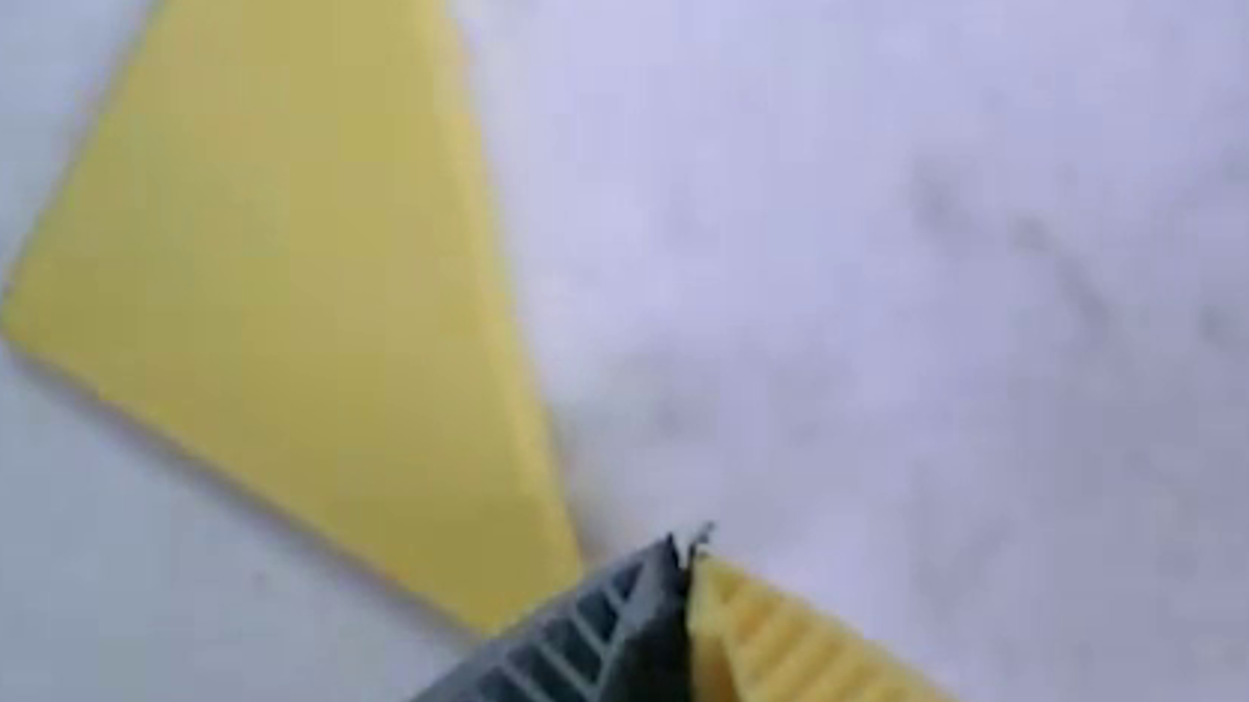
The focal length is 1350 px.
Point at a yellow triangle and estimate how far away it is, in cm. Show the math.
Pixel: (261, 264)
Opposite edges: (22, 255), (475, 148)
Size in pixels = sqrt((475 - 22)^2 + (255 - 148)^2) = 465 px
Physical size: about 4.4 cm
Distance = focal length * physical size / size in pixels = 1350 * 4.4 / 465 = 12.8 cm
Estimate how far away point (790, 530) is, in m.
0.140
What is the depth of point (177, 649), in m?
0.142
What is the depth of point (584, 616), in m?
0.116
